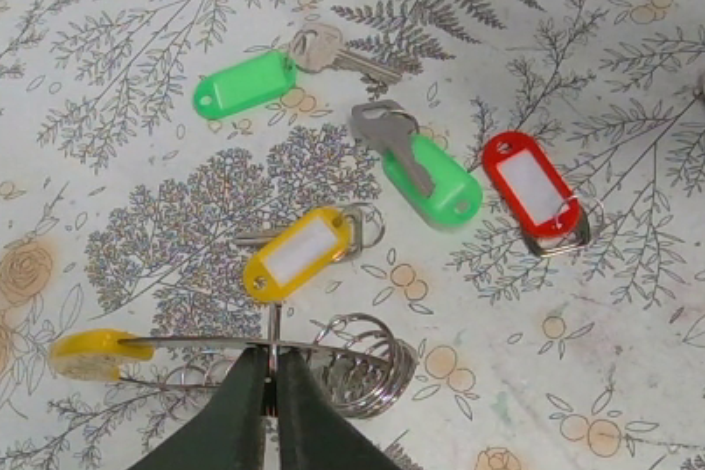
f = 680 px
I need the width of the yellow tag at pixel (319,238). A rough figure will do.
Answer: The estimated width of the yellow tag at pixel (319,238) is 2 cm.
how long is the thing, the yellow tag at pixel (319,238)
A rough figure will do.
Answer: At its longest, the yellow tag at pixel (319,238) measures roughly 5 cm.
How far is the yellow tag at pixel (319,238) to the red-tagged key at pixel (520,172)? A rough figure will do.
Answer: A straight line from the yellow tag at pixel (319,238) to the red-tagged key at pixel (520,172) would be 8 cm long.
wondering how long the red-tagged key at pixel (520,172) is
A rough figure will do.
Answer: The true length of the red-tagged key at pixel (520,172), not its pixel size, is 5 cm.
With the gripper opened to 5 cm, will the red-tagged key at pixel (520,172) fit between the fingers? Yes or no?
Answer: yes
Looking at this photo, what's the depth of the red-tagged key at pixel (520,172)? A rough figure will do.
Answer: Measured from the camera, the red-tagged key at pixel (520,172) is 26 cm away.
